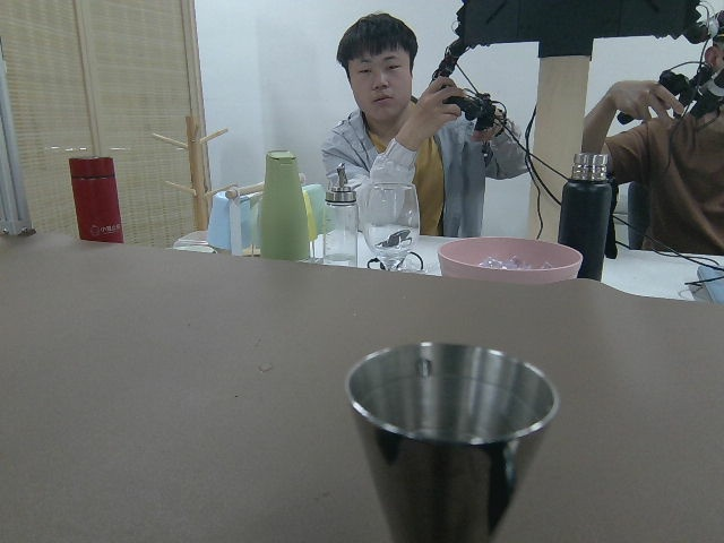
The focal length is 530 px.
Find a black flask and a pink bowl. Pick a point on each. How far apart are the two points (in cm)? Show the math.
Black flask: pixel (586, 191), depth ≈ 77.7 cm
Pink bowl: pixel (464, 249), depth ≈ 81.5 cm
Gap across the image ≈ 19.2 cm
Depth gap = 81.5 - 77.7 = 3.8 cm
Straight-line distance = sqrt(gap across the image^2 + depth gap^2) = sqrt(19.2^2 + 3.8^2) = 19.6 cm
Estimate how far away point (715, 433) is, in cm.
30.0
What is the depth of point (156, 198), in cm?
185.3
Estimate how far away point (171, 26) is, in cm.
177.8
